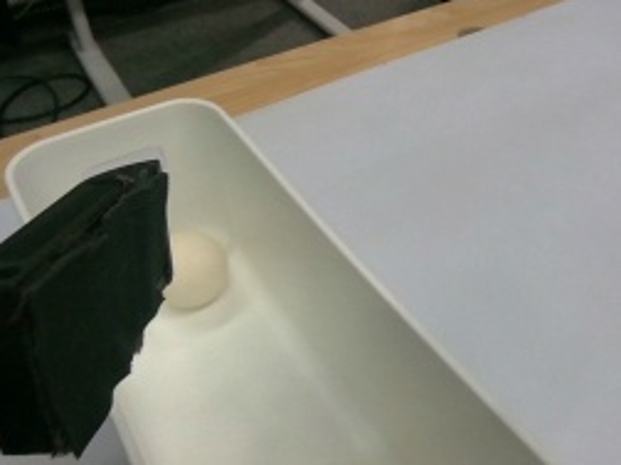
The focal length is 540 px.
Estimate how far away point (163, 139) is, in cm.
27.5
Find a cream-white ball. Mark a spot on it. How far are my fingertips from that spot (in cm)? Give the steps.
Where the fingertips would meet: pixel (403, 206), depth ~ 11.4 cm
Cream-white ball: pixel (195, 286), depth ~ 28.2 cm
Forward = object depth - fingertip depth = 28.2 - 11.4 = 16.8 cm
Right of the fingertips ~ -9.5 cm
Down from the fingertips ~ 5.4 cm
Total distance = sqrt(forward**2 + right**2 + down**2) = sqrt(16.8**2 + (-9.5)**2 + 5.4**2) = 20.0 cm
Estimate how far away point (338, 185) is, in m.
0.368
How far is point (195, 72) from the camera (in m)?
1.650
